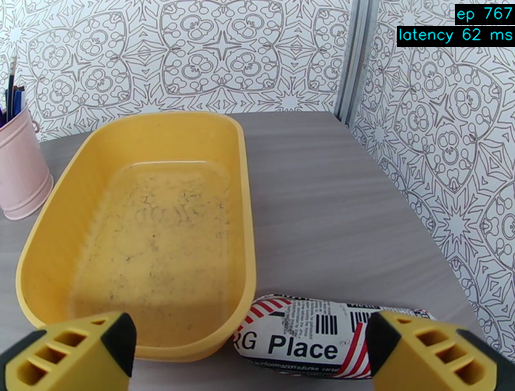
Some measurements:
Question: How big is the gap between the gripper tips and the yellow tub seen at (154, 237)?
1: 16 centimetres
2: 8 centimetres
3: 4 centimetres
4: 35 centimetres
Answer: 1: 16 centimetres

